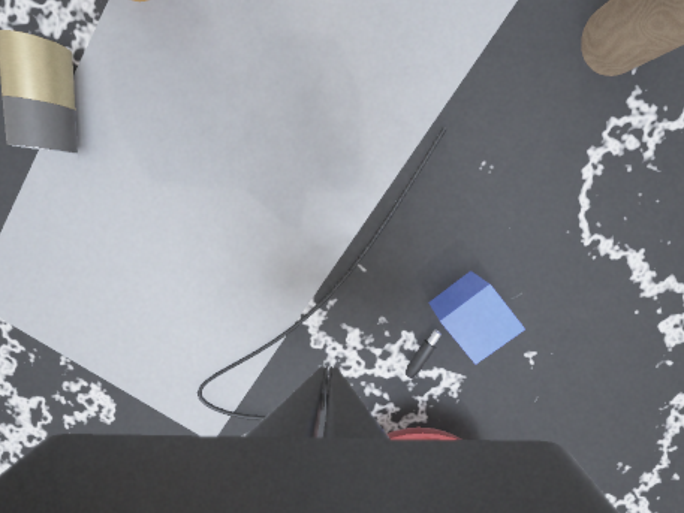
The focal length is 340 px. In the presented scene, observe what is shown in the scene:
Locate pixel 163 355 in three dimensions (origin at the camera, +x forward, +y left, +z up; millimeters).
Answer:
(262, 136, -76)

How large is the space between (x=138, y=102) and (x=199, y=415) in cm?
23.1

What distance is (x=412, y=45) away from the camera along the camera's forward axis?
215 millimetres

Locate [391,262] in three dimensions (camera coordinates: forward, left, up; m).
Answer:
(0.240, -0.035, -0.005)

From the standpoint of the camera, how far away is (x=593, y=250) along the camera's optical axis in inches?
9.05

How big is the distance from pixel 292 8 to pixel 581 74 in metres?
0.186

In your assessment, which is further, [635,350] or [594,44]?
[635,350]

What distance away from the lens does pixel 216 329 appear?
256mm

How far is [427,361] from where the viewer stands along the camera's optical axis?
0.824 feet

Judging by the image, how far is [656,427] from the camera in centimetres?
24.9

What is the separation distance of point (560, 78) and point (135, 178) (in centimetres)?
28.8

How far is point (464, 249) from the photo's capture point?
0.235 metres

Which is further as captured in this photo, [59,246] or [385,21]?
[59,246]

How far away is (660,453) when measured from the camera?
253 millimetres

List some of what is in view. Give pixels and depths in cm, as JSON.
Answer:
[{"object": "cylinder", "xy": [656, 21], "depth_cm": 16.0}, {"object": "battery", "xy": [36, 91], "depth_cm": 20.5}, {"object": "cube", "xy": [476, 316], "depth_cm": 20.5}, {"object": "plug", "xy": [422, 355], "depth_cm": 24.0}]

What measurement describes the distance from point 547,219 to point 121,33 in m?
0.303

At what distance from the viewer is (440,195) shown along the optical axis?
230 millimetres
